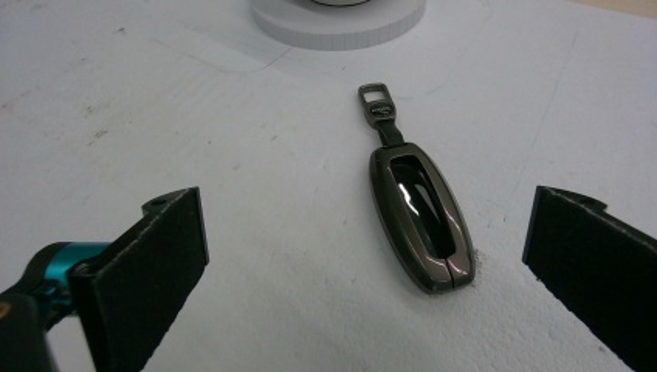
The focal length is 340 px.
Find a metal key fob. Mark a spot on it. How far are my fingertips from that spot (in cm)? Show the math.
Where the fingertips would meet: pixel (354, 205), depth ~ 11.2 cm
Metal key fob: pixel (423, 222), depth ~ 17.5 cm
Forward = object depth - fingertip depth = 17.5 - 11.2 = 6.3 cm
Right of the fingertips ~ 4.1 cm
Down from the fingertips ~ 1.3 cm
Total distance = sqrt(forward**2 + right**2 + down**2) = sqrt(6.3**2 + 4.1**2 + 1.3**2) = 7.6 cm
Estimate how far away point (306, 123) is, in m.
0.237
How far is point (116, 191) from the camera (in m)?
0.211
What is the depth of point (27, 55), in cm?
30.5
